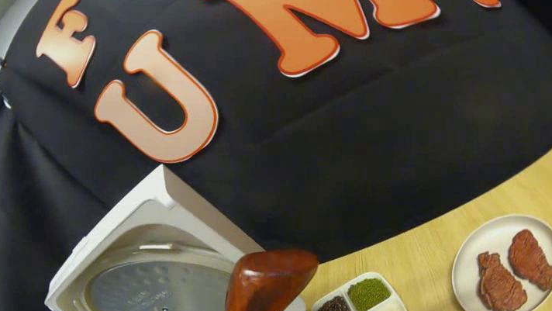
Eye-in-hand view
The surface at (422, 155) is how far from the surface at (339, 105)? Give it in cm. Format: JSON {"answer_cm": 20.1}
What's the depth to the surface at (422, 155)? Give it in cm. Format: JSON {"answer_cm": 44.6}
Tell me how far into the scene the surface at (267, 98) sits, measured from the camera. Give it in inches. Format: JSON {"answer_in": 17.8}
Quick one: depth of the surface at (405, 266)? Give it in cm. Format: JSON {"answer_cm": 38.0}
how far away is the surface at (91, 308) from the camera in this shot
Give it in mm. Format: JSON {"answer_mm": 150}
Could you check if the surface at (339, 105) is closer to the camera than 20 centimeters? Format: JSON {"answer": false}
